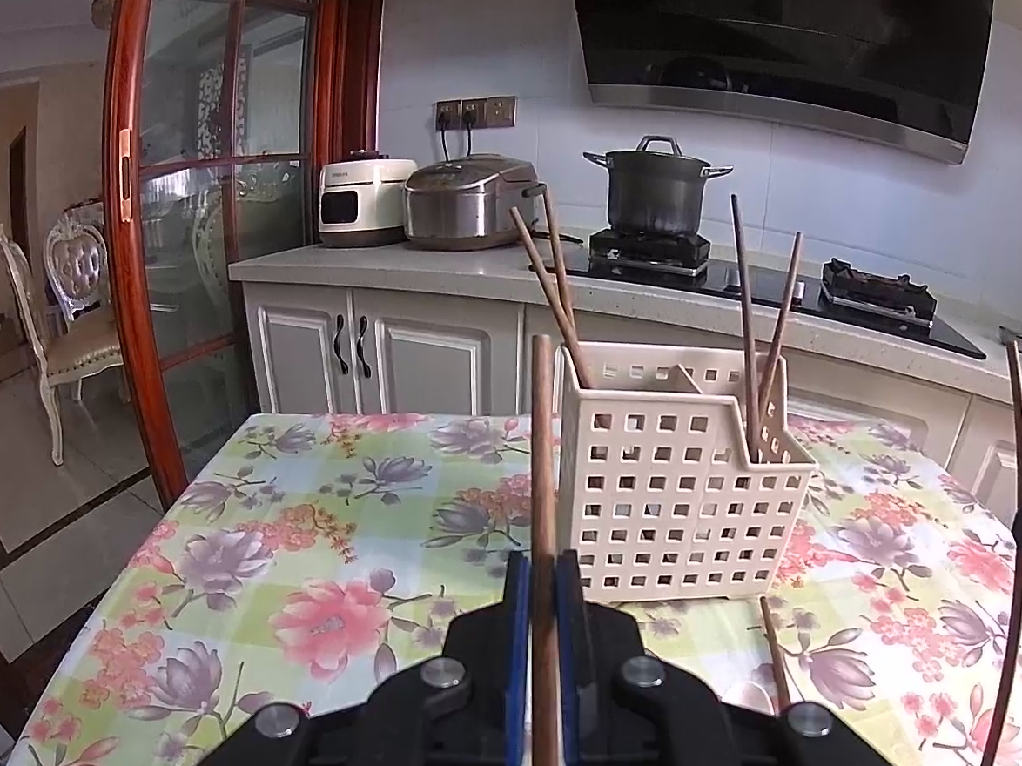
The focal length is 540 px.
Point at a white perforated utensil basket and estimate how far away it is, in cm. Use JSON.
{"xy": [664, 507], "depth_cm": 29.2}
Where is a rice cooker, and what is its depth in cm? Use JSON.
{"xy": [359, 191], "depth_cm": 113.9}
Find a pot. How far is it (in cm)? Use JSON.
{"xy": [655, 191], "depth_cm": 90.4}
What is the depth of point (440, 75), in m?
1.294
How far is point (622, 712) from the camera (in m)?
0.068
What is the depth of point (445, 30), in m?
1.225
